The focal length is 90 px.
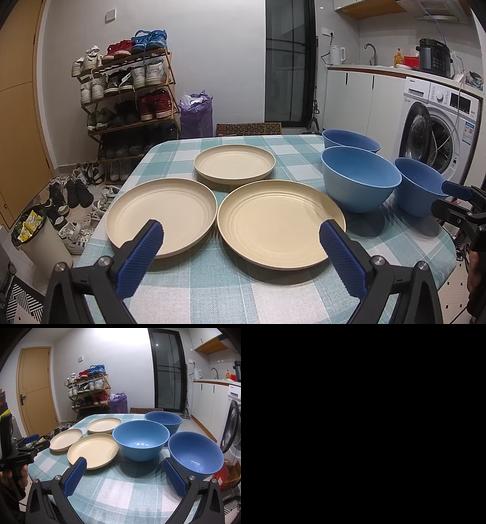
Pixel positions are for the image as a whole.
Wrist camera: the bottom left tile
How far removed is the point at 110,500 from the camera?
0.166 metres

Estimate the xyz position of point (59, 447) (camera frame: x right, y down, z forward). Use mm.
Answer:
(-309, 73, 357)

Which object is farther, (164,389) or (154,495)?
(164,389)

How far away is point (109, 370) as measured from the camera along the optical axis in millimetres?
1172

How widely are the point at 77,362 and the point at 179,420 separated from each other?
184.9 centimetres

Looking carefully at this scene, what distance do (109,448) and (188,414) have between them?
2099 millimetres

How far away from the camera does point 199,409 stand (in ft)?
4.290

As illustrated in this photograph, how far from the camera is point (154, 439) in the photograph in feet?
1.036

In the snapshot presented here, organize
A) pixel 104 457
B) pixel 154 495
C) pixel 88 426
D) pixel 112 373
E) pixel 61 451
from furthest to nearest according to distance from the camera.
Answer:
pixel 112 373
pixel 88 426
pixel 61 451
pixel 104 457
pixel 154 495

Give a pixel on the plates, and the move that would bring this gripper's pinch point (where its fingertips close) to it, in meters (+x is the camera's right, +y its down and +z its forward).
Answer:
[93,450], offset (-0.119, 0.031, 0.199)

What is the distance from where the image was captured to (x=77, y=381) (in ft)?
3.609

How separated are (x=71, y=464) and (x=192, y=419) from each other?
7.377 ft

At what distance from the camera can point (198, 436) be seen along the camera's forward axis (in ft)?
0.745

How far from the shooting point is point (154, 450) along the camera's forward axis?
205 millimetres

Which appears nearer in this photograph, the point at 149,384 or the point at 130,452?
the point at 130,452

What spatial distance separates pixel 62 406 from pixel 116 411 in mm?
1503

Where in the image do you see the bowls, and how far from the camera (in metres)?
[141, 440], 0.345 metres

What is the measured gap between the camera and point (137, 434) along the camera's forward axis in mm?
346

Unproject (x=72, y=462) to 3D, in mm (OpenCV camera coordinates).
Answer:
(-171, 98, 254)
